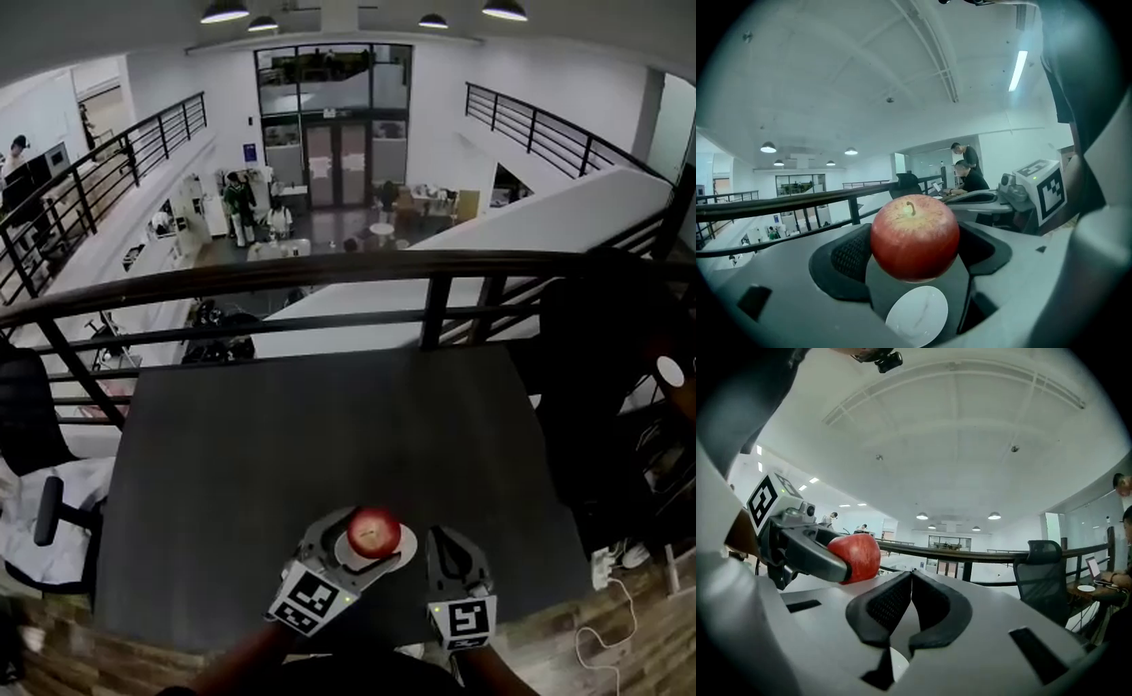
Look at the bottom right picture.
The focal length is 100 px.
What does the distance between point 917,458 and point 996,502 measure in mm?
4167

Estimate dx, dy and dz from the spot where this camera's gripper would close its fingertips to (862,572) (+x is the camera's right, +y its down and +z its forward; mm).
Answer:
(-52, 10, 1)

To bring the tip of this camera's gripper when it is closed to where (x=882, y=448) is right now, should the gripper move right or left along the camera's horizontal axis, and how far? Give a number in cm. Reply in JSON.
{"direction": "left", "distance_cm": 85.7}

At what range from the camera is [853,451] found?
98.63 inches

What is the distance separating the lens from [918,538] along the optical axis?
267.64 inches

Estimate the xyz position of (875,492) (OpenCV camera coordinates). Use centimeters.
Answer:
(-156.2, -113.5, 404.9)

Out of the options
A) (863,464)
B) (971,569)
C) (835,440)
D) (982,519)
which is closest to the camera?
(971,569)

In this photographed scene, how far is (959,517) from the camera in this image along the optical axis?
233.54 inches

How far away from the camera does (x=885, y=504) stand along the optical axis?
16.133ft

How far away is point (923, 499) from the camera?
490.3 centimetres

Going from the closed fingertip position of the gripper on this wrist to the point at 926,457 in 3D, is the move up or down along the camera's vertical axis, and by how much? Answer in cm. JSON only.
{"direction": "up", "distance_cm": 189.8}

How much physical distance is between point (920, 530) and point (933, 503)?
99.33 inches

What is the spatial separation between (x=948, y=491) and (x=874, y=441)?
3.277 m

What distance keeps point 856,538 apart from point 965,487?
436.4cm

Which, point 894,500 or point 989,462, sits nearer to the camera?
point 989,462

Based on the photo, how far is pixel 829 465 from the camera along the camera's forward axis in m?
2.290

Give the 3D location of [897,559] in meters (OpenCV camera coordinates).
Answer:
(-0.876, 2.203, 5.407)

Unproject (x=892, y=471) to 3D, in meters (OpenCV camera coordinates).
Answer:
(-0.735, -1.699, 3.429)

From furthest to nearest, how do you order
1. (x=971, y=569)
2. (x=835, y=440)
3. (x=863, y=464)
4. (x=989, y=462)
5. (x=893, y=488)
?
1. (x=893, y=488)
2. (x=863, y=464)
3. (x=989, y=462)
4. (x=835, y=440)
5. (x=971, y=569)

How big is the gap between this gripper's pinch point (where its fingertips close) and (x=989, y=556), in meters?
0.779

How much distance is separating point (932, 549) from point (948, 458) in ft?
9.650

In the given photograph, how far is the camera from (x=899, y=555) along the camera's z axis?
5678 millimetres

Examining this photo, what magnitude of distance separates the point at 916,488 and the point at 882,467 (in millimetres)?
1617

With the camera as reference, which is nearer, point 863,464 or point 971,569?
point 971,569

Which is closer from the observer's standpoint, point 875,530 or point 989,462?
point 989,462

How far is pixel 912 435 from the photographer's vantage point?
2.166m

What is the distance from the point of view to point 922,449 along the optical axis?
8.298ft
